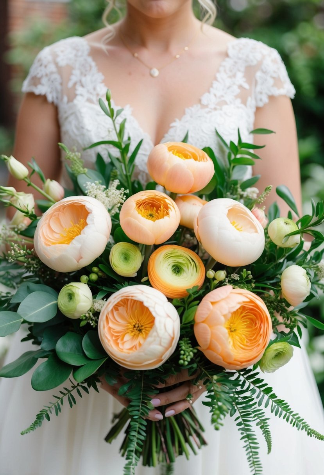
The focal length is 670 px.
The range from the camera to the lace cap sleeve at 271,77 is 107.7 centimeters.
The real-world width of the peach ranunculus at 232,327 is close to 9.3 centimeters.
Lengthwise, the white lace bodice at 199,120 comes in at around 43.2 centimeters.
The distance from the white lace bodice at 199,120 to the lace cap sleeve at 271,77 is 14.3 centimeters.
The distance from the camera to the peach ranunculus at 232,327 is 75.1 centimeters.
